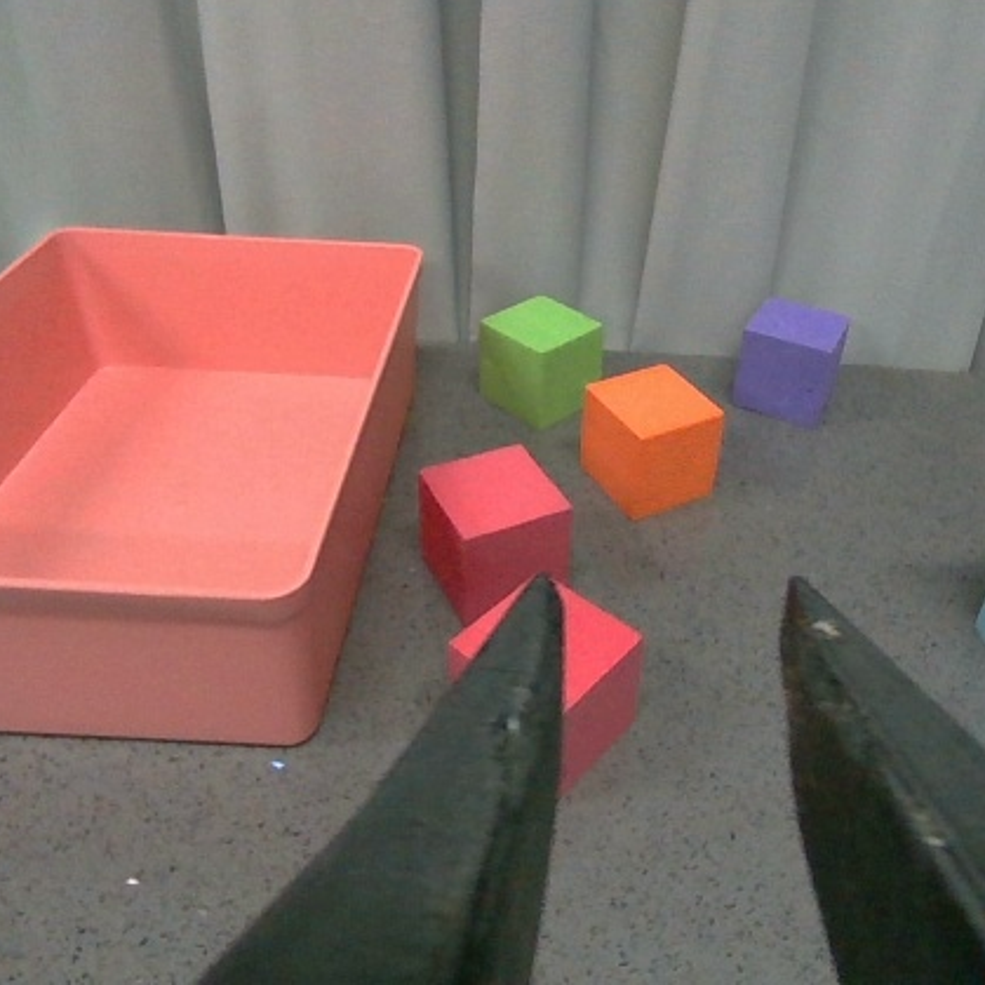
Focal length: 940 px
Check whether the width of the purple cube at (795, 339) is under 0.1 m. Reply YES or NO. YES
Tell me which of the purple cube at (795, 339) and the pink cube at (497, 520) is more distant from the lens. purple cube
